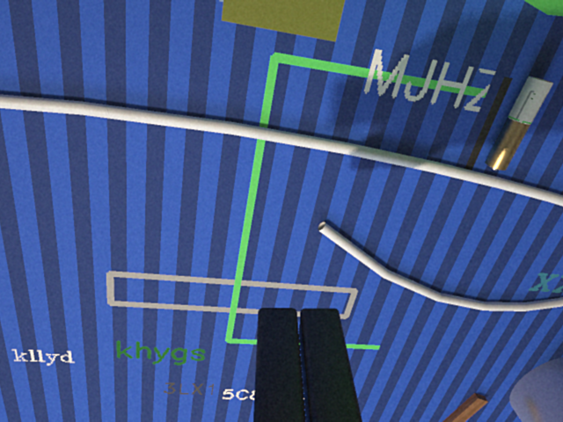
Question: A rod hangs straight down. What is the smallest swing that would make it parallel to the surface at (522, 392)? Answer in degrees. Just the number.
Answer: 0

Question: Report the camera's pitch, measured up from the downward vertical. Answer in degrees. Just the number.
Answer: 30

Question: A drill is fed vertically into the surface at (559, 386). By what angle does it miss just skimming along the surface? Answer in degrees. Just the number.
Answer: 0

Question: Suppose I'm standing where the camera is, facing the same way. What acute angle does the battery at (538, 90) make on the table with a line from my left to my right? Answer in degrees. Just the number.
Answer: 77

